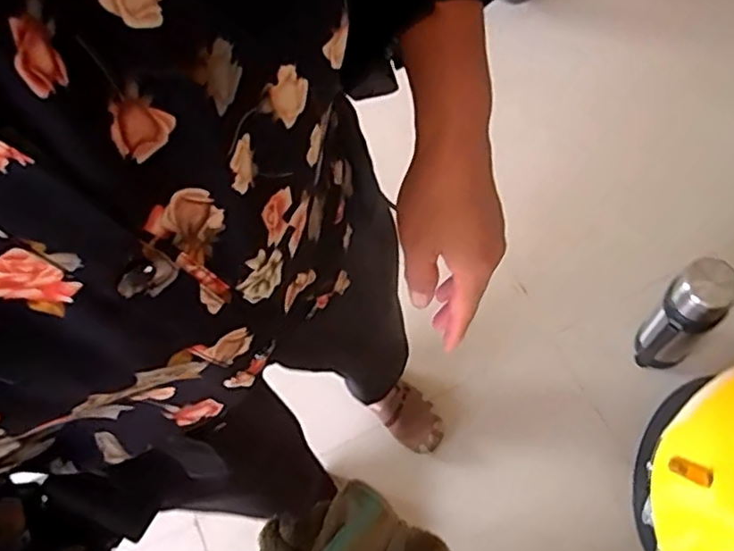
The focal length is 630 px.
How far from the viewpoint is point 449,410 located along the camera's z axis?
126.2 centimetres

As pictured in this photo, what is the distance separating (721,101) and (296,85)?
1.630 metres

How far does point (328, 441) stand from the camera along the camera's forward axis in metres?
1.205

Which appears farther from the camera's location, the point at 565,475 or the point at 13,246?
the point at 565,475

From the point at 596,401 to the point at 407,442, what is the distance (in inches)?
15.58

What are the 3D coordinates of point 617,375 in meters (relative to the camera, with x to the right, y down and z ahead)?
(0.526, 0.210, 1.250)

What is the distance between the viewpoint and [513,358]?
4.279ft

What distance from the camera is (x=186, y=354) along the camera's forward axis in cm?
26.4

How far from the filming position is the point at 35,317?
227mm

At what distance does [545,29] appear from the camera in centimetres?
167.3

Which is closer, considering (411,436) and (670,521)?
(670,521)

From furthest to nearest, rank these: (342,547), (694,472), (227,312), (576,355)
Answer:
(576,355), (694,472), (342,547), (227,312)

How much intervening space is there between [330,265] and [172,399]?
0.179 m

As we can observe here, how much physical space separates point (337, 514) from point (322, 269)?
179 millimetres

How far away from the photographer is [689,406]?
94.9cm

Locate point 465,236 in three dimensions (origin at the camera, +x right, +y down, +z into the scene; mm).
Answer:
(61, -24, 378)

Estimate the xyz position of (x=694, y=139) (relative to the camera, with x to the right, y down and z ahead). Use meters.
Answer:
(0.823, -0.342, 1.485)

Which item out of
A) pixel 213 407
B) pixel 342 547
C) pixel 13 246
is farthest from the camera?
pixel 342 547

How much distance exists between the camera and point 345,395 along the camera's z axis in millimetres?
1228

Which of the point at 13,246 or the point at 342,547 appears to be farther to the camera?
the point at 342,547

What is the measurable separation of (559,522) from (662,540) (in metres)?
0.250

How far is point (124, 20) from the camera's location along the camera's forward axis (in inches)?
7.16

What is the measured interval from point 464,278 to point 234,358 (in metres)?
0.167
